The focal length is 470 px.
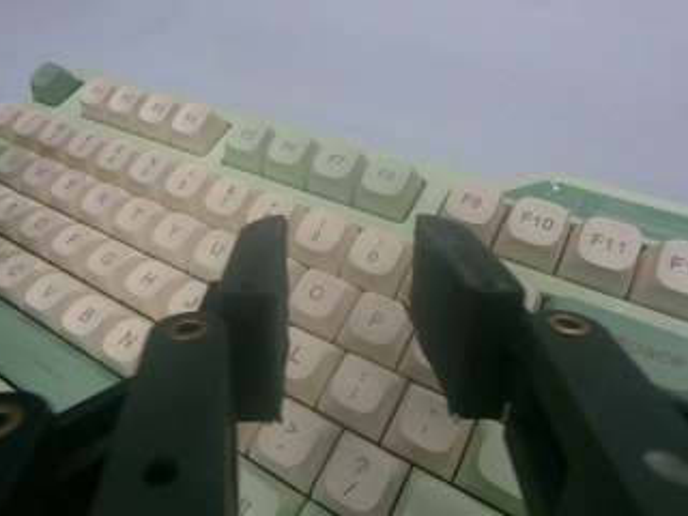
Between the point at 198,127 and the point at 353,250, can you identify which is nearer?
the point at 353,250

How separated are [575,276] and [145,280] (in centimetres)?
12.6

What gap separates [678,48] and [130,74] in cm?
30.5

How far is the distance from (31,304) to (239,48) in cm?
21.0

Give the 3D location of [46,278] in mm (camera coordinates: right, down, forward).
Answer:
(-99, 7, 149)

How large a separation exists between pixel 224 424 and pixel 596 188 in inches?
5.53

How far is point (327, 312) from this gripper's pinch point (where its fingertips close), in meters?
0.02

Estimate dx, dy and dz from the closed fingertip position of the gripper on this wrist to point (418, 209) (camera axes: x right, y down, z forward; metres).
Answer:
(0.022, -0.022, 0.042)

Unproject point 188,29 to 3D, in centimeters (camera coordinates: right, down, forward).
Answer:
(-10.7, -15.6, 31.2)

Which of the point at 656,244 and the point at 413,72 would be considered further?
the point at 413,72

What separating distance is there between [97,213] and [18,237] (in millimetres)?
33

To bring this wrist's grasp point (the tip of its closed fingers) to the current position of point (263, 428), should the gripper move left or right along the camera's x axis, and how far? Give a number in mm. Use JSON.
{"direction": "left", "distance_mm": 22}

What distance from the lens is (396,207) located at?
0.15 metres

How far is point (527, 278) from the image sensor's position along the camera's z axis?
0.432ft

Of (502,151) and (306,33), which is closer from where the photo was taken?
(502,151)

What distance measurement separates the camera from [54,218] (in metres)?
0.17

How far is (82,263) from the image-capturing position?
0.502 ft

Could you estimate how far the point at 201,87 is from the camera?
0.27m

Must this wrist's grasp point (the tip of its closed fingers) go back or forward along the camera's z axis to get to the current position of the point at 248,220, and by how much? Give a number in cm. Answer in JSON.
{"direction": "forward", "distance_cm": 3.8}

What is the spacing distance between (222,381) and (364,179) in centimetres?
10.3

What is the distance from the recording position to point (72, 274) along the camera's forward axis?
0.514ft

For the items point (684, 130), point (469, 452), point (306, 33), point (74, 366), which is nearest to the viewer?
point (469, 452)

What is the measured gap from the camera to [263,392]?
7.8 cm

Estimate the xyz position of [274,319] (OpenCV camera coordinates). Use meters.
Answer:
(-0.011, 0.010, 0.075)

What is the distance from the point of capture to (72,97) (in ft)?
0.71

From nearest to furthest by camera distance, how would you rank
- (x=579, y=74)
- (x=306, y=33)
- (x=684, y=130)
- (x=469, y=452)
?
(x=469, y=452) → (x=684, y=130) → (x=579, y=74) → (x=306, y=33)

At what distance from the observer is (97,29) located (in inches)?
12.81
